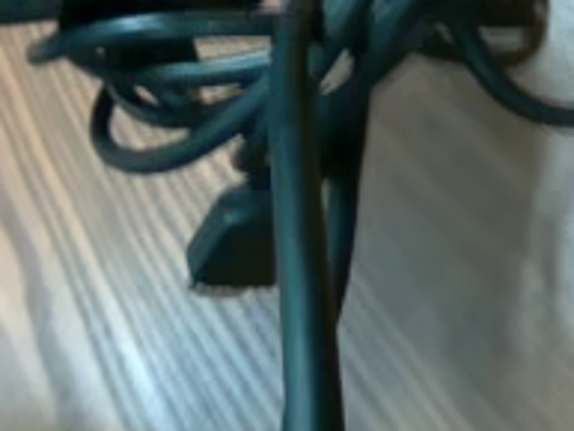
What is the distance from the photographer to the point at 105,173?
420 millimetres

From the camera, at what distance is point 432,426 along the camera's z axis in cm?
29.1

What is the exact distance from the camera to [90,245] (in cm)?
41.4

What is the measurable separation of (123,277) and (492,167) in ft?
0.545

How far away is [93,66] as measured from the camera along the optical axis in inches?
9.74

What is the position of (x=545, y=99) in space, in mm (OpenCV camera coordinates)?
(80, -36, 296)

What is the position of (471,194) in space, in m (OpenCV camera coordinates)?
(0.059, -0.006, 0.304)

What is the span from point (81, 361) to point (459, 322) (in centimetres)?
17.4

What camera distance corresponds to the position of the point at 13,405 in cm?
41.9

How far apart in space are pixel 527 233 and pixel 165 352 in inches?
5.99

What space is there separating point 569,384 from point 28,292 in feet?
0.835

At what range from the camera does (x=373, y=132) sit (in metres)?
0.335

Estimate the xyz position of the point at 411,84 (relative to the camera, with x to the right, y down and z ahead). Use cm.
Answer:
(4.3, -4.4, 32.9)

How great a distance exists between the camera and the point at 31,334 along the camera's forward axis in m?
0.424

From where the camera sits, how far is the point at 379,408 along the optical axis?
1.000 ft

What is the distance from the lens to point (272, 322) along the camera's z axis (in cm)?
34.1
